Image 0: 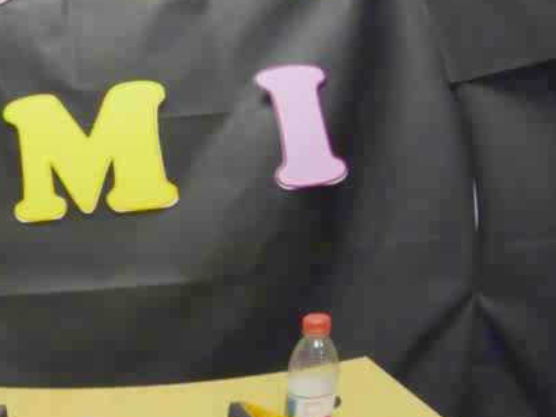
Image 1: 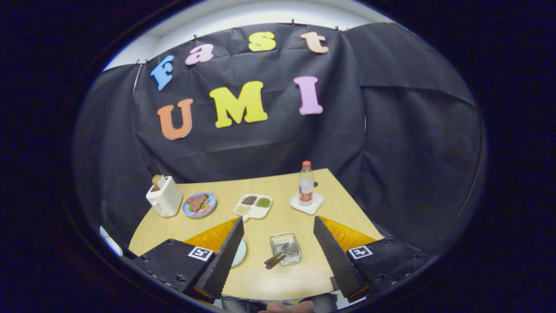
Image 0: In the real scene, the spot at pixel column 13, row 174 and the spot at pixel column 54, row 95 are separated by 21.9 centimetres, point to point.
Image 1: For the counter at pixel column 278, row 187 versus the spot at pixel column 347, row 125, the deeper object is the spot at pixel column 347, row 125.
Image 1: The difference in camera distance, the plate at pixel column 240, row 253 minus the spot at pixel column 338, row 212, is -16.3 centimetres.
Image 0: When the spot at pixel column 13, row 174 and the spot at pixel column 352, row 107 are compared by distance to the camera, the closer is the spot at pixel column 13, row 174.
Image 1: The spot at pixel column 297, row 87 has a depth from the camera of 81.4 centimetres.
